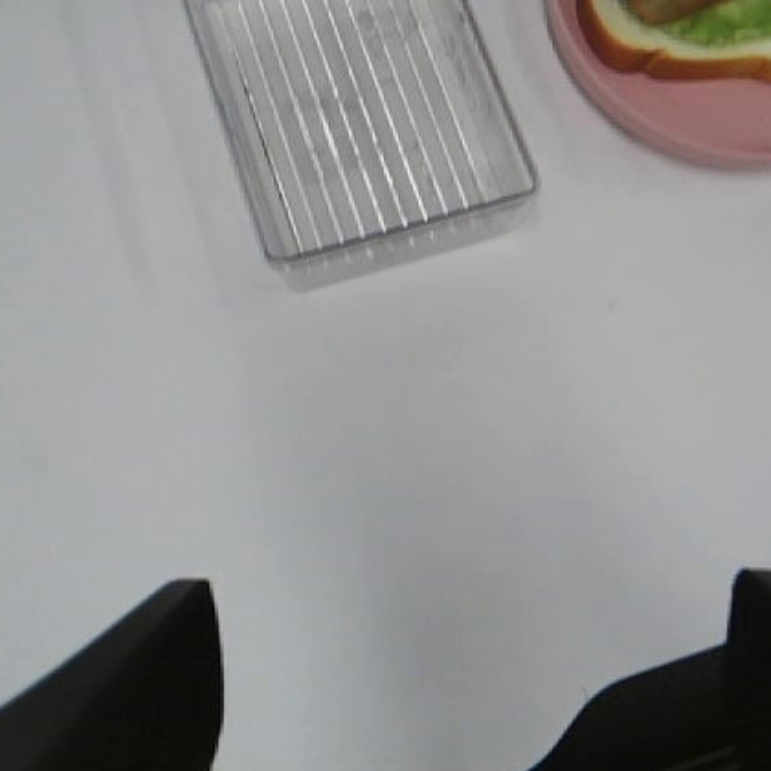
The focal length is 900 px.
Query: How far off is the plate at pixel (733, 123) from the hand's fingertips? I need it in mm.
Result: 432 mm
